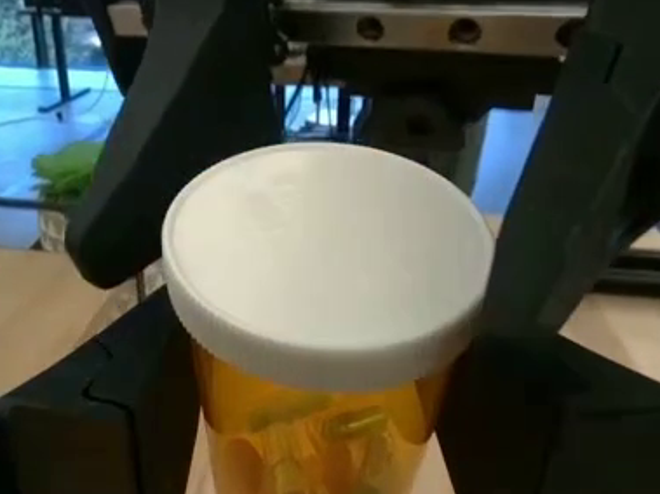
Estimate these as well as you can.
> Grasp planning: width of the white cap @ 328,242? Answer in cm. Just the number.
4.1
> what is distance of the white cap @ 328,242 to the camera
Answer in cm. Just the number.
7.4
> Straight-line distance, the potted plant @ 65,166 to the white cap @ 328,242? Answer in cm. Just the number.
44.1
